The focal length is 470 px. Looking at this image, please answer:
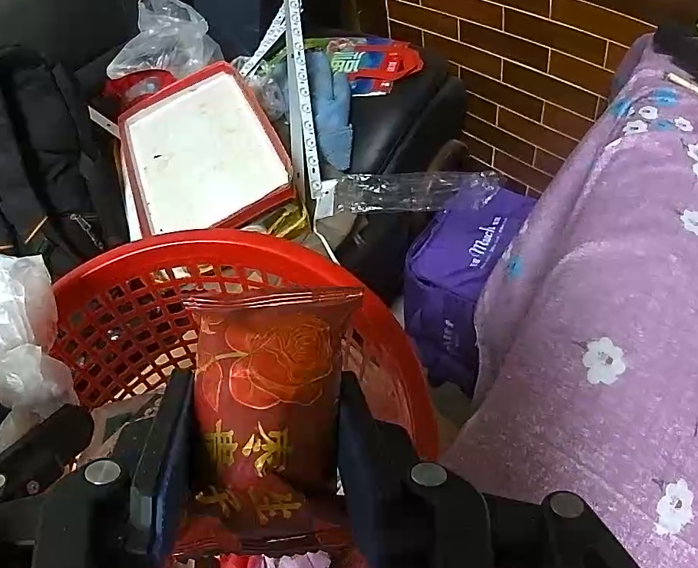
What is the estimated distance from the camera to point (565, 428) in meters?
0.185

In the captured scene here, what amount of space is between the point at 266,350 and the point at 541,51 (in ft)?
2.675

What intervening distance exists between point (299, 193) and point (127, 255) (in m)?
0.485

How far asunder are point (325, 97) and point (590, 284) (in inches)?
25.04

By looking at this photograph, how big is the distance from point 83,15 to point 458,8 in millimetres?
755

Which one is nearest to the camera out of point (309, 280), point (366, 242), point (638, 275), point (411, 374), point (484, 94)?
point (411, 374)

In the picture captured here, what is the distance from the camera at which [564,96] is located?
28.82 inches

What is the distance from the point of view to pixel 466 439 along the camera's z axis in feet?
0.643

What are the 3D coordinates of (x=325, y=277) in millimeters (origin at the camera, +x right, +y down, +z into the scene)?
(-10, -3, 200)

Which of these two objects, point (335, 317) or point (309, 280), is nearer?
point (335, 317)

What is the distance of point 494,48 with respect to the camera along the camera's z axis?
77.4 centimetres

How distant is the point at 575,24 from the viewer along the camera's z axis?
24.40 inches

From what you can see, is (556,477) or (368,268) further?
(368,268)

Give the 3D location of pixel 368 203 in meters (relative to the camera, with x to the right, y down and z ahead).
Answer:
(0.029, -0.114, 0.667)

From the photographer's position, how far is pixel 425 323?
91.1 centimetres

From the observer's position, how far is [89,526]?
0.192 ft

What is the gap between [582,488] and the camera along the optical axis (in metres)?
0.168
